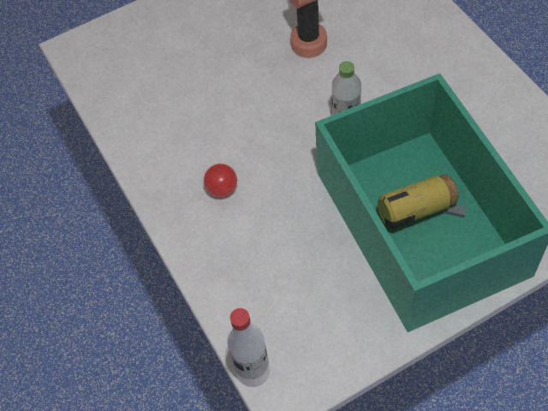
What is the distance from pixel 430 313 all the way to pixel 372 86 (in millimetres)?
555

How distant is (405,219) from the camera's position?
1536 millimetres

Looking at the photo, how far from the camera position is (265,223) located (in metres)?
1.62

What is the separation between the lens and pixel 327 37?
1.86 m

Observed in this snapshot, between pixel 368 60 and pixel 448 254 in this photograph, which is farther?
pixel 368 60

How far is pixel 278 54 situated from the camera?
184.6 cm

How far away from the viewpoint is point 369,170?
5.458 ft

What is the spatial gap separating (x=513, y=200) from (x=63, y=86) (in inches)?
39.30

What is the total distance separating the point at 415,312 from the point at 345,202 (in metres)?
0.25

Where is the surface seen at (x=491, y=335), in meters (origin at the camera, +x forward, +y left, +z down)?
(2.141, -0.559, 0.334)

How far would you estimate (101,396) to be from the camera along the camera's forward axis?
212.5 centimetres

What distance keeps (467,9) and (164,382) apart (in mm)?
1554

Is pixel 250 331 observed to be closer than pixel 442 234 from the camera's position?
Yes

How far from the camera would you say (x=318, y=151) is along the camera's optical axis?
1.59m

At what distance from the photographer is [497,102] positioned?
1735mm

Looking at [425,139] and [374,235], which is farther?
[425,139]

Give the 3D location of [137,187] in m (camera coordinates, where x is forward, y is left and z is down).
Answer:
(1.685, 0.277, -0.037)
